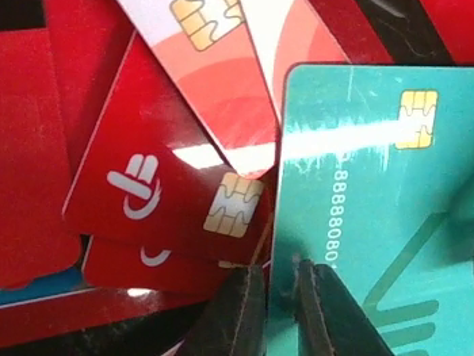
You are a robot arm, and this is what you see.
**Question:** To push the teal card at (396, 156) aside, should the gripper travel along the left or right part of the frame?
**Answer:** right

**Question:** Suppose the teal card at (396, 156) and a cup placed at the exact middle of the image trade positions. Which way does the teal card at (396, 156) travel, right or left?
**Answer:** left

